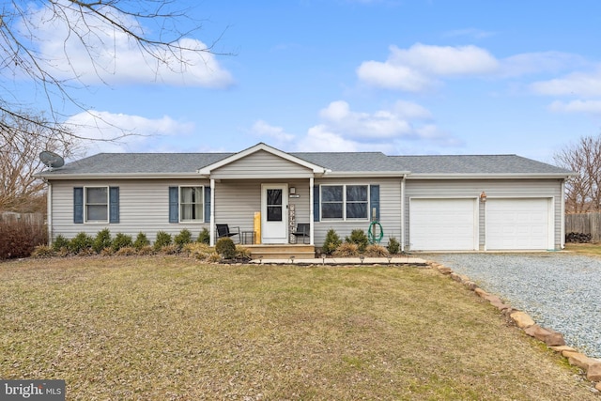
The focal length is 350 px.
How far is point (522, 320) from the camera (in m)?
4.941
